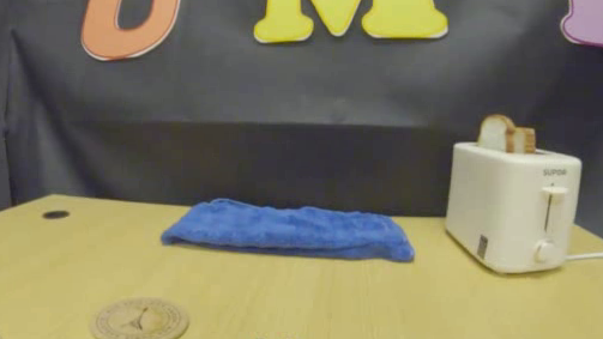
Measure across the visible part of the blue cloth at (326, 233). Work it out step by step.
Physical size ≈ 34.8 cm
Edges: (180, 220), (408, 241)
Size in pixels = √((408 − 180)² + (241 − 220)²) = 229 px
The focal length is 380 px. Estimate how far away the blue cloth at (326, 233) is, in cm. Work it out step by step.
Depth = focal length × physical size / size in pixels = 380 × 34.8 / 229 = 57.7 cm
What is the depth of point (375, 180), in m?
0.66
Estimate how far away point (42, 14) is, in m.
0.80
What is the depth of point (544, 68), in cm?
51.8
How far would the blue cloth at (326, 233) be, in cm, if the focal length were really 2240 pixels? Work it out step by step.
Depth = focal length × physical size / size in pixels = 2240 × 34.8 / 229 = 340.4 cm
